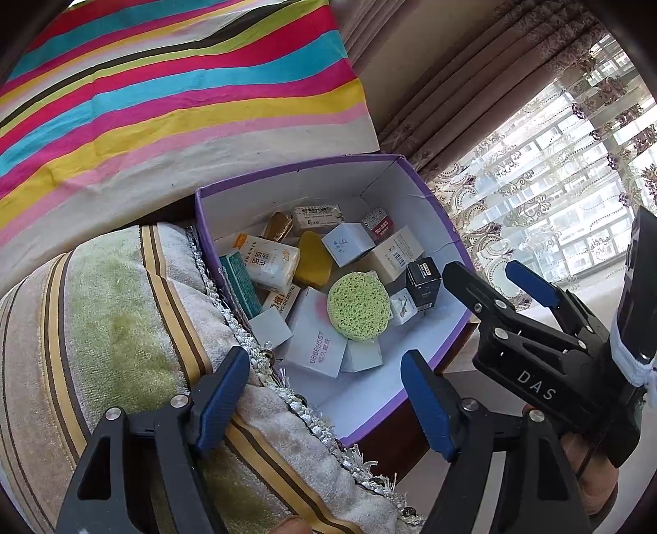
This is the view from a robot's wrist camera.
Does the round green sponge at (358, 306) fall at a range of less than 700 millimetres from the camera? (Y/N)

Y

How far from the camera would you say the small white box at (270, 327) is? No need to be exact. Say it as you would aloud.

two hundred thirty-five millimetres

Quick one: pixel (510, 212) or the black box at (424, 279), which is farther out from the camera?

pixel (510, 212)

Quick sanity check: the purple-rimmed white box at (419, 193) more than 100 millimetres out from the camera? (Y/N)

Y

Does pixel (393, 195) lie farther from the camera than pixel (462, 372)? (Y/N)

N

What's the spatial distance between the black box at (424, 279) and the small white box at (270, 327)? No need to be exact. Say it as you would aloud.

two hundred ten millimetres

What's the depth to pixel (323, 158)? No need to be exact. Say it as you would aloud.

two hundred fifty-four millimetres

How far would I have to move to get from the round green sponge at (358, 306) to the purple-rimmed white box at (419, 193) in a straight line? No need to be exact. Say it as you would aloud.

two hundred two millimetres

